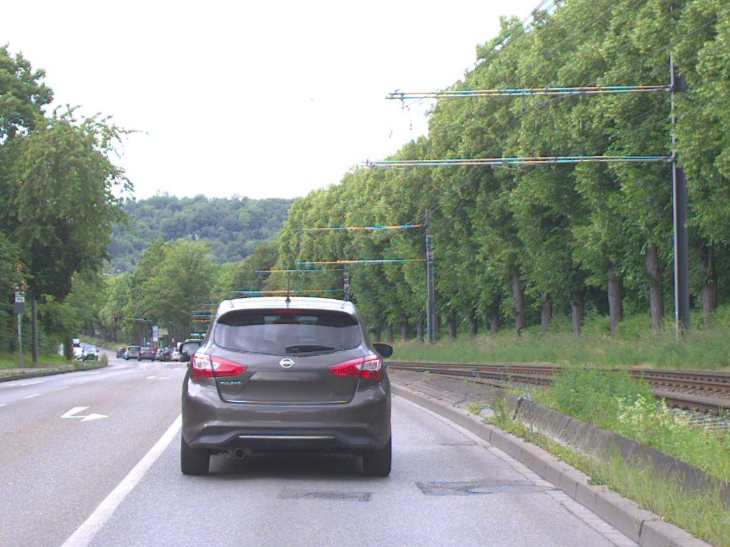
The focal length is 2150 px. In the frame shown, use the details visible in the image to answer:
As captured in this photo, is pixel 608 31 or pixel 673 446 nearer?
pixel 673 446

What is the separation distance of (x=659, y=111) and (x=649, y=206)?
405 cm

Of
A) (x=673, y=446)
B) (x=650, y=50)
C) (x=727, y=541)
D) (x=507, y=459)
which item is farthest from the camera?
(x=650, y=50)

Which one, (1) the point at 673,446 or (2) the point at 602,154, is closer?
(1) the point at 673,446

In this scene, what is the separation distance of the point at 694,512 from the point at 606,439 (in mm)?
6587

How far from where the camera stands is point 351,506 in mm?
15645

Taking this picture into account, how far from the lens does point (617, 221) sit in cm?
7425

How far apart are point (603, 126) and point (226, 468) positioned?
54.6 m

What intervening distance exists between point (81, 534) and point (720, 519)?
3942 mm

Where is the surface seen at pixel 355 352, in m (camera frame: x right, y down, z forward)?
(-0.07, 0.63, 17.24)

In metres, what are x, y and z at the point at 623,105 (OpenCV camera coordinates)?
(7.95, -5.14, 66.04)

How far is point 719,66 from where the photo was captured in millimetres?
51238

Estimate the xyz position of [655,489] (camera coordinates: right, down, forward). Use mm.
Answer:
(1916, 1417, 14180)

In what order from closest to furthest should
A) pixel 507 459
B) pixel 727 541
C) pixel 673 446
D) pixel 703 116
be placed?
pixel 727 541 → pixel 673 446 → pixel 507 459 → pixel 703 116

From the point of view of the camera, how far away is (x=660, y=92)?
65.3m

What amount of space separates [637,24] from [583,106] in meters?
6.86

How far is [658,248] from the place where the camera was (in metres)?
73.5

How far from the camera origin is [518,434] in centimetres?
2281

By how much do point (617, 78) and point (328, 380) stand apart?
5540cm

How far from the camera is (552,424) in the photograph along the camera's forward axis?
20218 mm

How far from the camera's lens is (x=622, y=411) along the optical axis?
20142 millimetres

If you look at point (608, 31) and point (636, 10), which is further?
point (608, 31)

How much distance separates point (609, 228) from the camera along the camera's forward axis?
7807 centimetres
